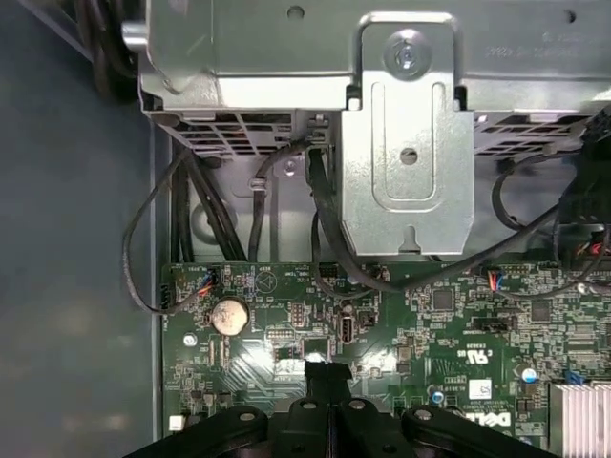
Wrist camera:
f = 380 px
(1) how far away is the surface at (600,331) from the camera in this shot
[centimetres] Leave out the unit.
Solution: 22.5
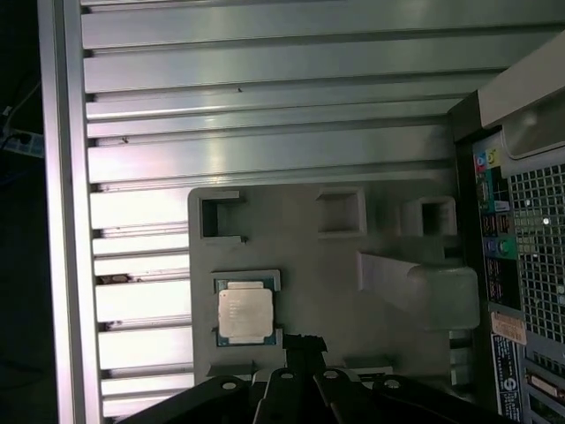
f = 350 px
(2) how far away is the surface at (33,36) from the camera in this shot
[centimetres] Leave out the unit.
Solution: 113.6
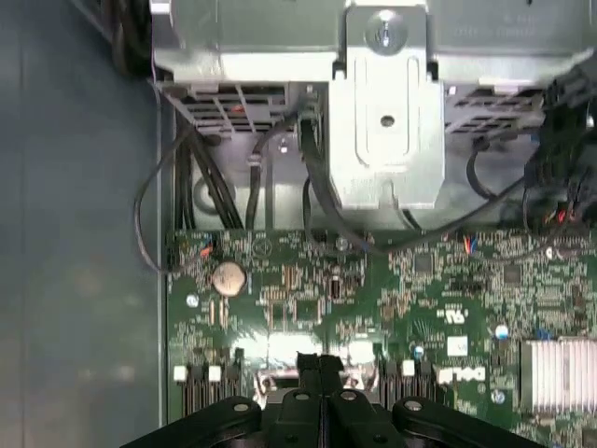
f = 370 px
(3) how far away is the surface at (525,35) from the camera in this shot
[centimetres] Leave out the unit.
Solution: 15.7
